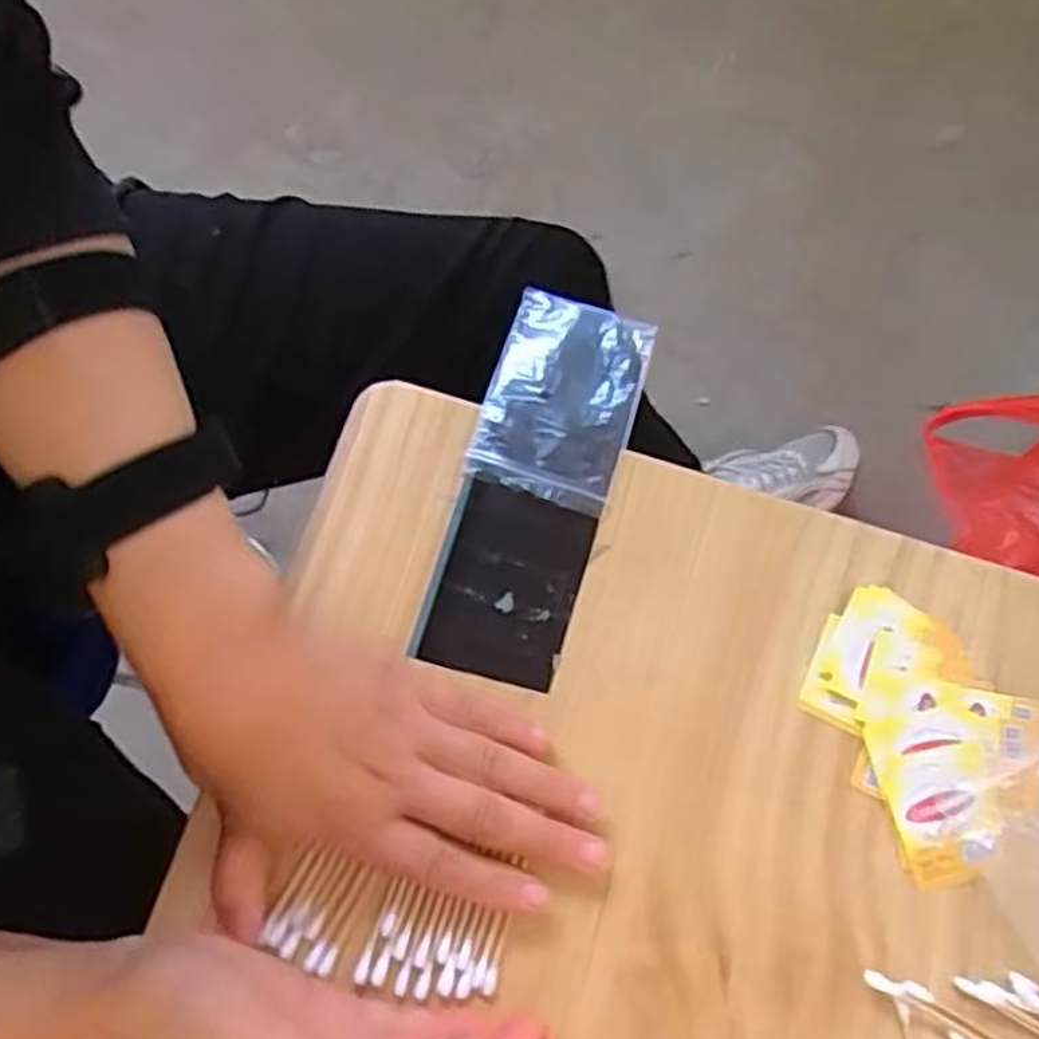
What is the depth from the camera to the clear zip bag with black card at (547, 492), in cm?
38.7
